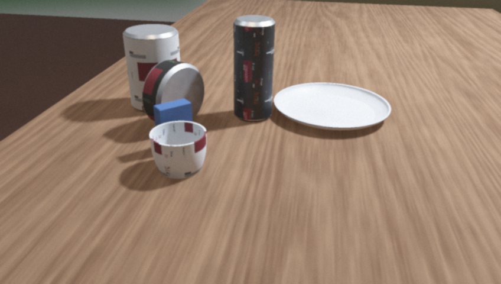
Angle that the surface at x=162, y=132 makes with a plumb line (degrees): 2
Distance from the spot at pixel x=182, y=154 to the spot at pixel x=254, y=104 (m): 0.16
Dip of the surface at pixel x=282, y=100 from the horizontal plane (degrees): 33
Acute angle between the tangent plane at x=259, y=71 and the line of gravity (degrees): 0
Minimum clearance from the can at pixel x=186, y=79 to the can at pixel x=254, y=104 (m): 0.04
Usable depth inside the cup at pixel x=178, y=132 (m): 0.04
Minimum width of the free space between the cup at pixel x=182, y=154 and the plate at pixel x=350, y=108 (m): 0.14
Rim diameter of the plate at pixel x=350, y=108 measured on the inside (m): 0.16
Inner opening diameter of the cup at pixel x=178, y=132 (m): 0.06
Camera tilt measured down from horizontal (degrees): 28
